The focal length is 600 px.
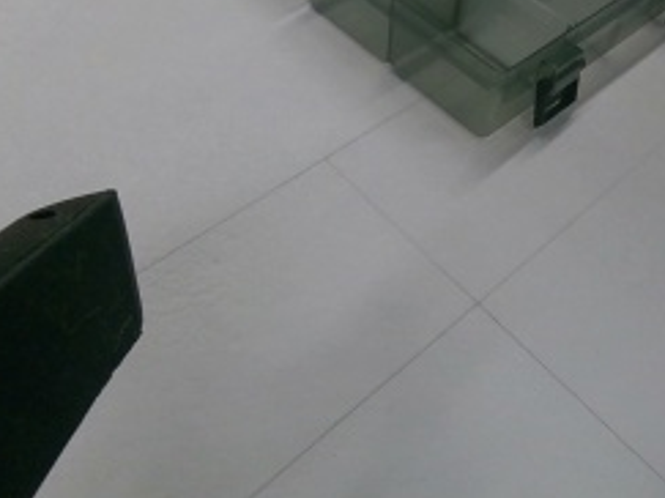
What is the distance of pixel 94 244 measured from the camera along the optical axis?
0.273ft

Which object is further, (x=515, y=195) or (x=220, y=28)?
(x=220, y=28)

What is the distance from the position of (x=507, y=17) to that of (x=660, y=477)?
0.21m

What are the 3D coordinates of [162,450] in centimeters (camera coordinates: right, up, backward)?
(-5.5, -6.5, -19.7)

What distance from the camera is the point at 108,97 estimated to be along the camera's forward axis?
28.4 centimetres

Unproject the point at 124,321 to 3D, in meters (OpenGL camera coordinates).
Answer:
(-0.030, -0.011, -0.090)

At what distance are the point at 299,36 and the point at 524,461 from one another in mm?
226

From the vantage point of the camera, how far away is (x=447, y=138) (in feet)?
0.88

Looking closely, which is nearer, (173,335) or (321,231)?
(173,335)

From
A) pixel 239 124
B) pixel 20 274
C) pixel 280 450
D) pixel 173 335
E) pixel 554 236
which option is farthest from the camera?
pixel 239 124

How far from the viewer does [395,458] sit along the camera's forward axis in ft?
0.64

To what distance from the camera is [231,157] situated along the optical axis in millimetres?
264

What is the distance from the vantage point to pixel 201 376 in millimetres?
210

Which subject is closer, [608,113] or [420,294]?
[420,294]

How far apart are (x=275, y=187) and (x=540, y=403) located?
0.14 m

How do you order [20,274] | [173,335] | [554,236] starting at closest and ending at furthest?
1. [20,274]
2. [173,335]
3. [554,236]

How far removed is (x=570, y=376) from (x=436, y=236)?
75 mm

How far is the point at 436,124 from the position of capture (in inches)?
10.77

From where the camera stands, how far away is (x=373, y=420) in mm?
201

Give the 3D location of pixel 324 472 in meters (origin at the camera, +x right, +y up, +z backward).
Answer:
(-0.002, -0.072, -0.192)

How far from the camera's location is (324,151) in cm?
26.5

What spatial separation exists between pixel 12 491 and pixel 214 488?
13.0cm

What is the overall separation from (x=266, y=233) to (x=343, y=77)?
0.10 metres
